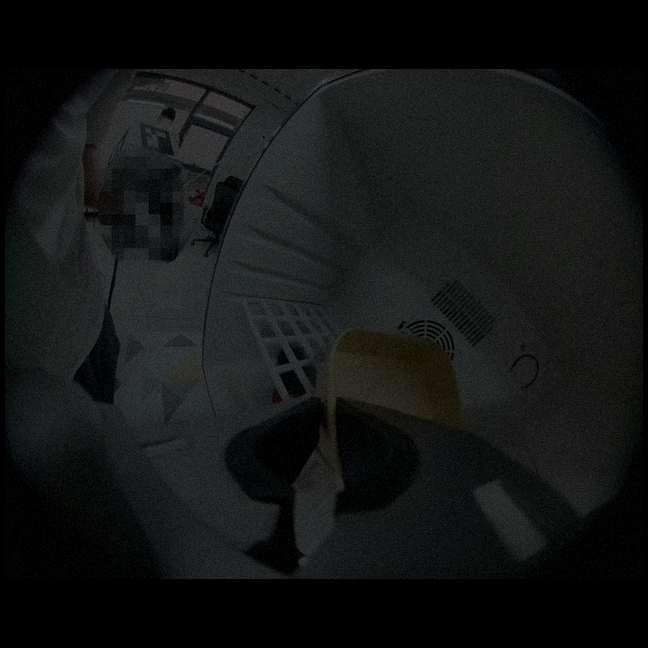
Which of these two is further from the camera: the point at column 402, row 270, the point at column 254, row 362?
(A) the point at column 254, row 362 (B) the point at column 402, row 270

A

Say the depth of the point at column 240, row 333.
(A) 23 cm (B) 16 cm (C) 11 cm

A

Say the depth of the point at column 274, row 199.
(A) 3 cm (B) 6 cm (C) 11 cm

C

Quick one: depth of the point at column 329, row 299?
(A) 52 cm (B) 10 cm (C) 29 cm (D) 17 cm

C

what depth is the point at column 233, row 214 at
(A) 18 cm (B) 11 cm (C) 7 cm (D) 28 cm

B

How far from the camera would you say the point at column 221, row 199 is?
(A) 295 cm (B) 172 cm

B

